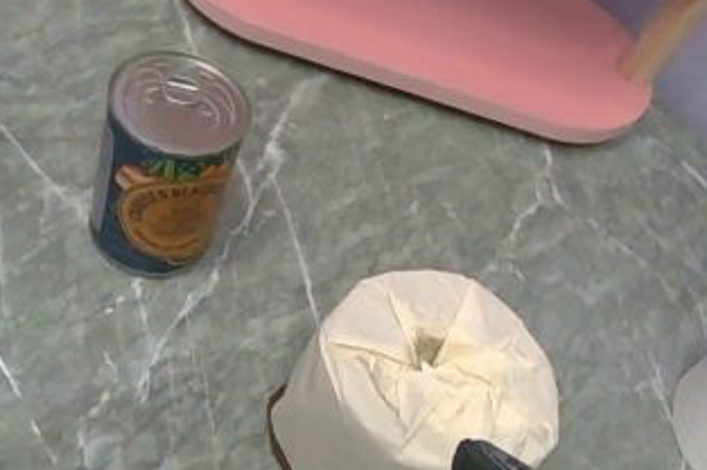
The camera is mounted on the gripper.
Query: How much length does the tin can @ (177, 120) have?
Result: About 12.3 centimetres.
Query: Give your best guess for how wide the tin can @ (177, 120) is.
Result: About 6.9 centimetres.
